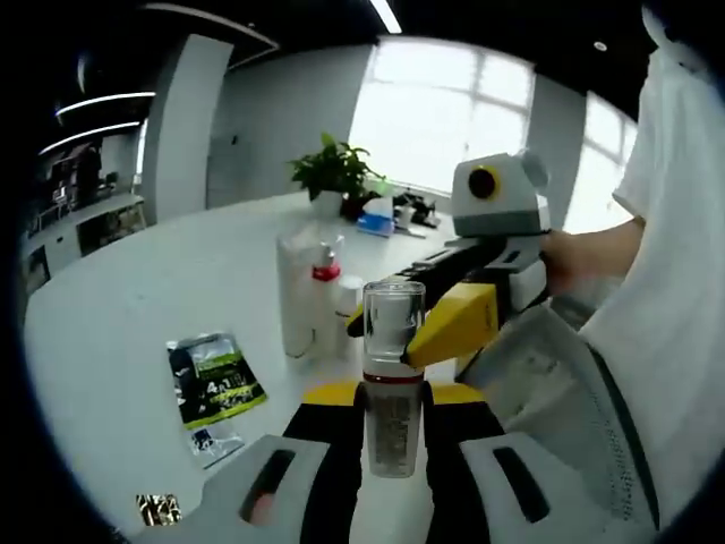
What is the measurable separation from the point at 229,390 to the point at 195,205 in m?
2.887

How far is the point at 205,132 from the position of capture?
5.501 feet

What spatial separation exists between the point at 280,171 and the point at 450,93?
2048 millimetres

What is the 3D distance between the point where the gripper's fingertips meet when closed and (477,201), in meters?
0.140

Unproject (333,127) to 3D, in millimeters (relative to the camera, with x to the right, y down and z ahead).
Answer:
(-555, -1603, 2125)

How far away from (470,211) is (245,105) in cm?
336.3

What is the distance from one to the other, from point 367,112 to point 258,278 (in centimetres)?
233.4

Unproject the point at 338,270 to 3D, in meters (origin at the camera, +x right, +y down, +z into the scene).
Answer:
(-0.058, -0.011, 0.289)

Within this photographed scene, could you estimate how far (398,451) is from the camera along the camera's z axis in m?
0.102

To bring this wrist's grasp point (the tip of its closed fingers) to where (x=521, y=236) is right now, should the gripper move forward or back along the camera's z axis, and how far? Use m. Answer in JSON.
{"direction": "forward", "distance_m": 0.032}

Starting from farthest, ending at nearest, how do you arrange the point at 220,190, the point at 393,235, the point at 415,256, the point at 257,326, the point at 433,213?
the point at 220,190 → the point at 433,213 → the point at 393,235 → the point at 415,256 → the point at 257,326

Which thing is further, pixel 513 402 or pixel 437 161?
pixel 437 161

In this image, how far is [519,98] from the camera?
5.258ft

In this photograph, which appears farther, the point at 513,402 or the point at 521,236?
the point at 513,402

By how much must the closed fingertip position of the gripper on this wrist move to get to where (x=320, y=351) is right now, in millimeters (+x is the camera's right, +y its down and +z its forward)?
(-90, 51, 194)

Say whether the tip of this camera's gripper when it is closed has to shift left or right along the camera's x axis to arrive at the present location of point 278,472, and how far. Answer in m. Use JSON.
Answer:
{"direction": "left", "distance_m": 0.027}

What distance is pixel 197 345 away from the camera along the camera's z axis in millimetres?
263

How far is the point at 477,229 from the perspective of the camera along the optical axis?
180mm

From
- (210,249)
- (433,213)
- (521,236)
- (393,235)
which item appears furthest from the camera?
(433,213)

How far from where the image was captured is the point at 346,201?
3.500 ft

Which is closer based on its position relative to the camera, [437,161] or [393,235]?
[393,235]

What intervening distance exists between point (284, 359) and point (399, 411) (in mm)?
252

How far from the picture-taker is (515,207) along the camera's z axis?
5.88 inches

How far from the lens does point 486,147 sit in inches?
76.60

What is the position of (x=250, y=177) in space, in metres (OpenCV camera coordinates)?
(-1.672, -1.262, 2.431)

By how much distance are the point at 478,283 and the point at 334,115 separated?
8.801 feet

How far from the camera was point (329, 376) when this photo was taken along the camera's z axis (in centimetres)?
29.3
